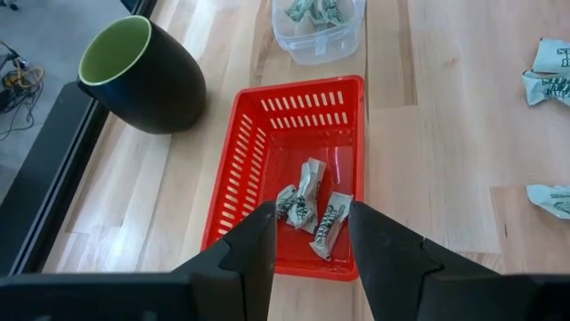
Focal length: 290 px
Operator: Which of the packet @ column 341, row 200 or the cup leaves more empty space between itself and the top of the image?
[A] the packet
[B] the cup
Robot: [A] the packet
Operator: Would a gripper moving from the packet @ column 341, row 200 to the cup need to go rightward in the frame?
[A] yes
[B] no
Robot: [B] no
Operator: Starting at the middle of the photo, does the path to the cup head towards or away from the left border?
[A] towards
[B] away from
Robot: [A] towards
